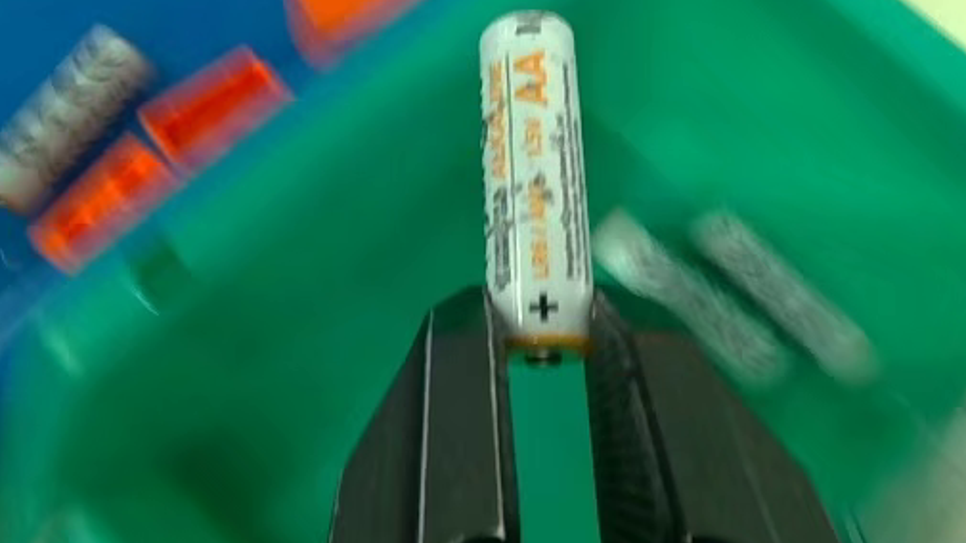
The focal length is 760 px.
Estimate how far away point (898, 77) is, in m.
0.13
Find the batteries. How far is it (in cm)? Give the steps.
Location: (697, 299)
Endpoints: (600, 229), (783, 376)
Span in pixels = sqrt((783 - 600)**2 + (376 - 229)**2) = 235 px
Physical span ~ 5.1 cm
Depth = focal length * physical span / span in pixels = 760 * 5.1 / 235 = 16.5 cm
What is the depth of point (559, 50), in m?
0.11
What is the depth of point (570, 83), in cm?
10.7
